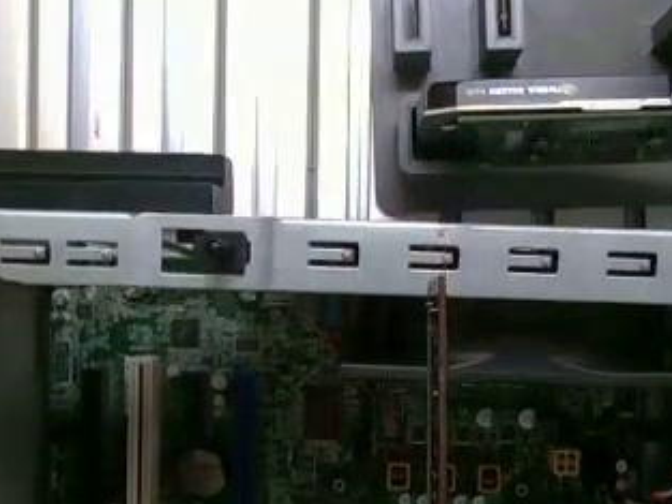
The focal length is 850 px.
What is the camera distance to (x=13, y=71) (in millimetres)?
368

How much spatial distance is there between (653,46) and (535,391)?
0.148 metres

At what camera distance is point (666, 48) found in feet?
1.138

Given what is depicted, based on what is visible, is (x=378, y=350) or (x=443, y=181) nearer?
(x=378, y=350)

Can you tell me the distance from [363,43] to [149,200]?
179 millimetres

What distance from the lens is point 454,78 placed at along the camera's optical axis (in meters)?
0.352

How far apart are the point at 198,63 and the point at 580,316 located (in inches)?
8.64

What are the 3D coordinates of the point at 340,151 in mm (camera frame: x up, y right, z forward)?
(41, 2, 360)

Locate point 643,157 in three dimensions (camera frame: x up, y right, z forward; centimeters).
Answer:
(3.6, 11.9, 32.7)

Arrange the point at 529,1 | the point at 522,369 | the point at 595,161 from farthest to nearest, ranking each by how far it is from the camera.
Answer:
1. the point at 529,1
2. the point at 595,161
3. the point at 522,369

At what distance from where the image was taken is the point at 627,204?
0.354 m

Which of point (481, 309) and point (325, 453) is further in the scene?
point (325, 453)

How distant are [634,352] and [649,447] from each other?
0.153m

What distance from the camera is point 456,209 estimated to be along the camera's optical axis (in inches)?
14.02

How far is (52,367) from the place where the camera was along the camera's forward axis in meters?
0.348

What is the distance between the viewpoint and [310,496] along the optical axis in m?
0.339

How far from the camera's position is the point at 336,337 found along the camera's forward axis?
34.4cm

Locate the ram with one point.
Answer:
(436, 447)
